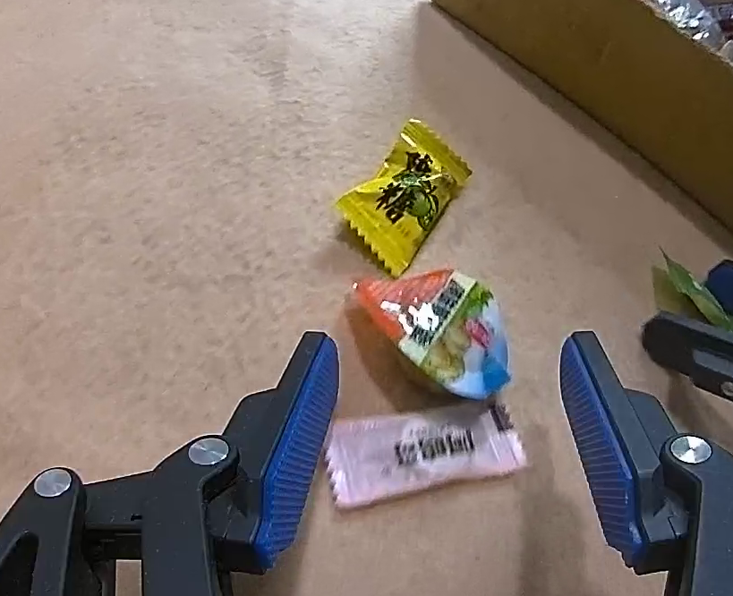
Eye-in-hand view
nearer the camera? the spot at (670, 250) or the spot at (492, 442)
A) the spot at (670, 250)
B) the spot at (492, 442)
B)

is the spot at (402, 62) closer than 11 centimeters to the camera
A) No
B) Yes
A)

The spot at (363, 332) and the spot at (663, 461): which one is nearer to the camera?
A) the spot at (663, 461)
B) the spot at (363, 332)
A)

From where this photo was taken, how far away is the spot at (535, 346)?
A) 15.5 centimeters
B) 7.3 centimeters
A)

